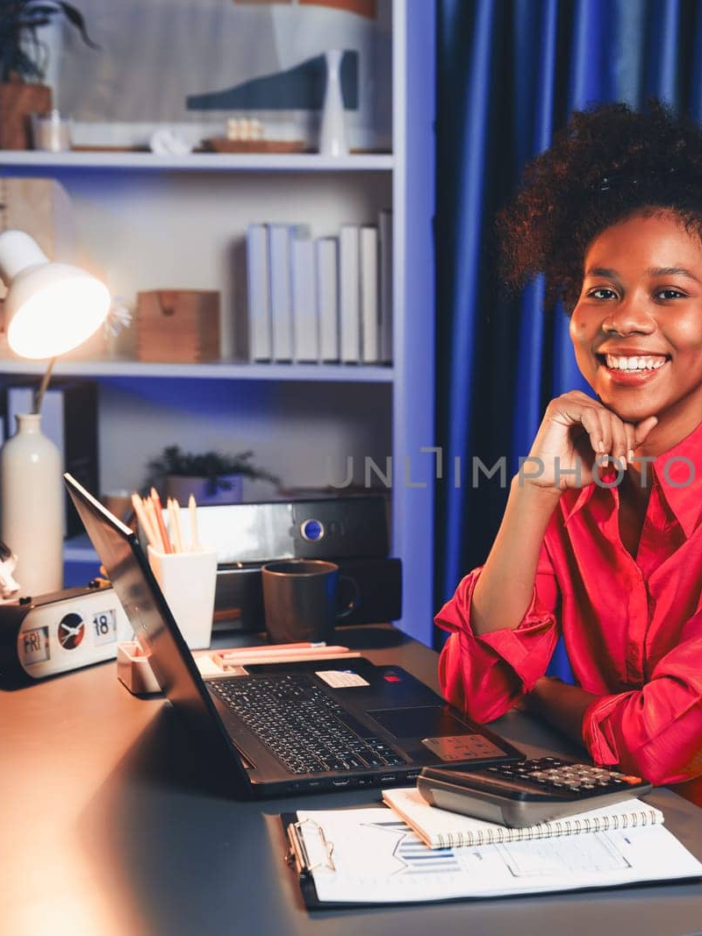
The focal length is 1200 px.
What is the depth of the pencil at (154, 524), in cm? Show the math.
Opposite edges: (149, 495), (157, 547)
Real span parallel to the image plane: about 6.2 cm
Span in pixels = sqrt((157 - 149)^2 + (547 - 495)^2) = 53 px
Distance from the camera = focal length * real span / span in pixels = 1200 * 6.2 / 53 = 140.4 cm
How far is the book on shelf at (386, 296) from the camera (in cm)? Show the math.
Opposite edges: (385, 209), (385, 363)
Real span parallel to the image plane: about 29.3 cm
Span in pixels = 363 - 209 = 154 px
Distance from the camera = focal length * real span / span in pixels = 1200 * 29.3 / 154 = 228.3 cm
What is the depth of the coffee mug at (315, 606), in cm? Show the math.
Opposite edges: (262, 598), (357, 598)
Real span parallel to the image plane: about 11.8 cm
Span in pixels = 357 - 262 = 95 px
Distance from the camera = focal length * real span / span in pixels = 1200 * 11.8 / 95 = 149.1 cm
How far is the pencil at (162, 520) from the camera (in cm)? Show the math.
Opposite edges: (152, 487), (170, 553)
Real span parallel to the image plane: about 8.1 cm
Span in pixels = sqrt((170 - 152)^2 + (553 - 487)^2) = 68 px
Distance from the camera = focal length * real span / span in pixels = 1200 * 8.1 / 68 = 142.9 cm
